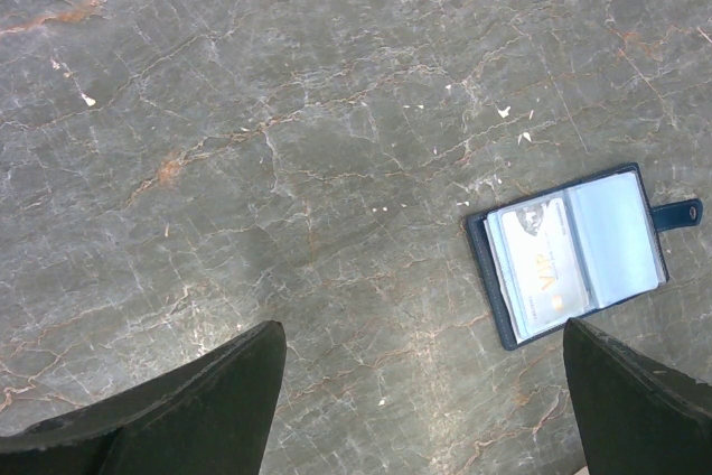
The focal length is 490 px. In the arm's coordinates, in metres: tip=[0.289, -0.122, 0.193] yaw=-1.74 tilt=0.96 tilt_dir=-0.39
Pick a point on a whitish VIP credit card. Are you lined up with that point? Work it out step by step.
Whitish VIP credit card: pixel (541, 247)
Where the gripper would land if lowered straight down: (344, 309)
Error right in the image ≈ 0.143 m
Error up in the image ≈ 0.044 m
Image right, in the arm's axes = (cos(yaw), sin(yaw)) = (cos(-1.74), sin(-1.74)) = (-0.168, -0.986)
Image up, in the arm's axes = (-sin(yaw), cos(yaw)) = (0.986, -0.168)
Move = error right × image right + error up × image up = 0.143 × (-0.168, -0.986) + 0.044 × (0.986, -0.168) = (0.019, -0.148) m
New position = tip + move = (0.289, -0.122) + (0.019, -0.148) = (0.308, -0.270) m
Length of the move = √(0.019² + (-0.148)²) = 0.149 m
Lined up (within 0.02 m)? 0.149 ≥ 0.02, so no
